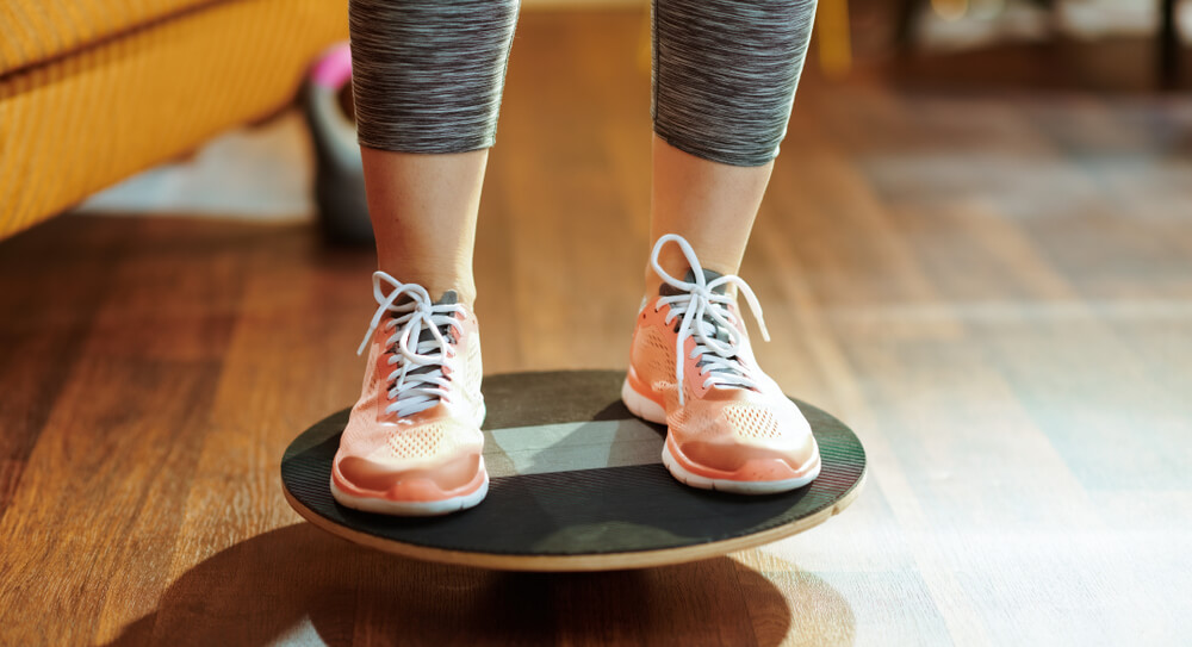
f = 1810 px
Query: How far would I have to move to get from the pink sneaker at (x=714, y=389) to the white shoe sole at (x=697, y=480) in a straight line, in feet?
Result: 0.2 feet
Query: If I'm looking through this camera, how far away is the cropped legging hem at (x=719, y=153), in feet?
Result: 4.0 feet
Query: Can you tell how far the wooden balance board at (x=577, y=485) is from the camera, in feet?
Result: 3.9 feet
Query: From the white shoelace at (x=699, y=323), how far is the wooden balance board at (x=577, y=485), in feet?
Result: 0.5 feet
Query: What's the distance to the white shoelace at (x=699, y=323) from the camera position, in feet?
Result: 4.0 feet
